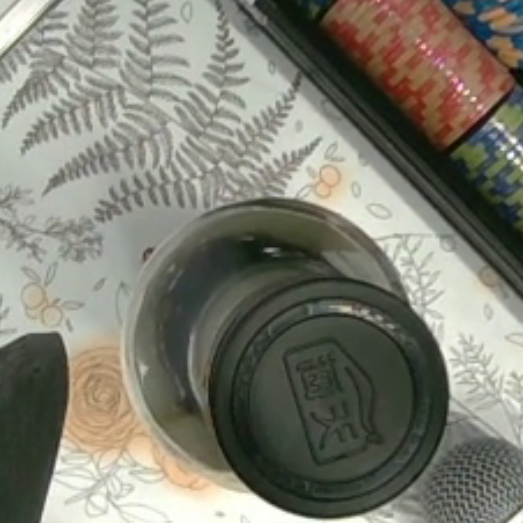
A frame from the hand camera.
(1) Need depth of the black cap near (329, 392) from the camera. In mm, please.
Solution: 115 mm
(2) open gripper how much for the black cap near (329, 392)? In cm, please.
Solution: 3.1 cm
